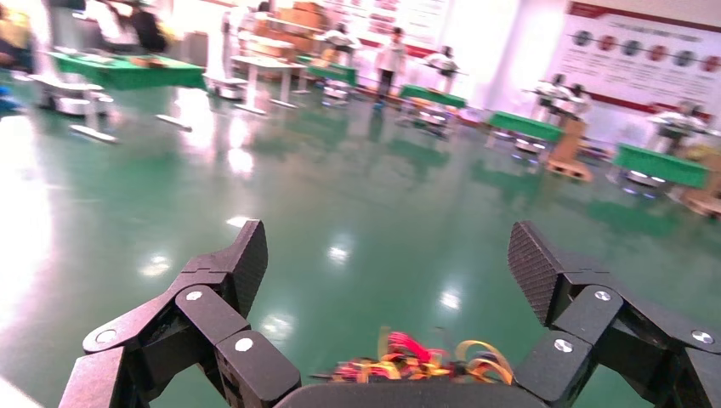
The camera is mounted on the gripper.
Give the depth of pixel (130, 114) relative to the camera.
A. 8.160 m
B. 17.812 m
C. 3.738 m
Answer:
C.
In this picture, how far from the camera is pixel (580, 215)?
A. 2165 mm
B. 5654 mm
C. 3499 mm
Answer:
C.
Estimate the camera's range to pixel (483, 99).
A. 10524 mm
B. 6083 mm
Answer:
B.
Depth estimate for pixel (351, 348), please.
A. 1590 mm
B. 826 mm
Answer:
A.
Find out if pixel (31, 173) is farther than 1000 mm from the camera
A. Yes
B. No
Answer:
A.
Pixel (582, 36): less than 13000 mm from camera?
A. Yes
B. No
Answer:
A.
